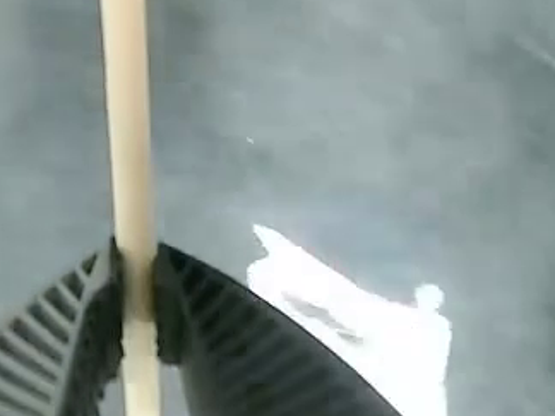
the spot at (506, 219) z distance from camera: 7.2 in
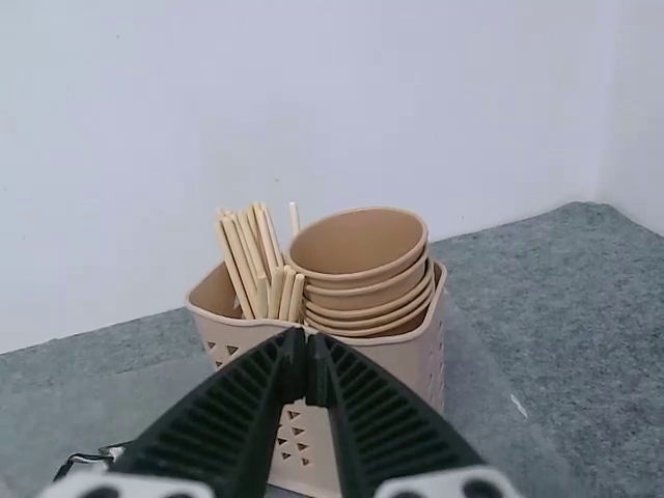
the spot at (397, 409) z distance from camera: 3.8 in
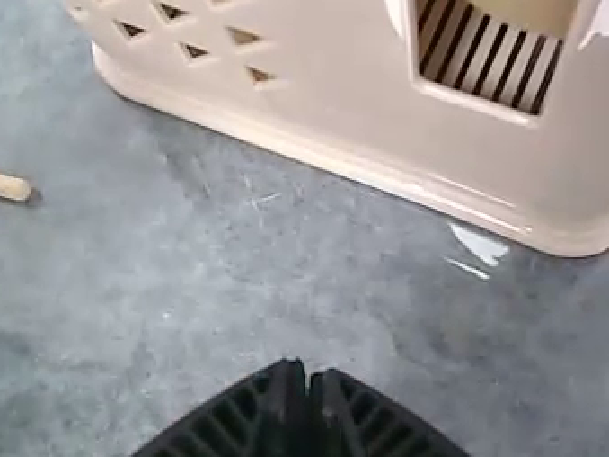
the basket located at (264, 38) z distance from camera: 6.1 in
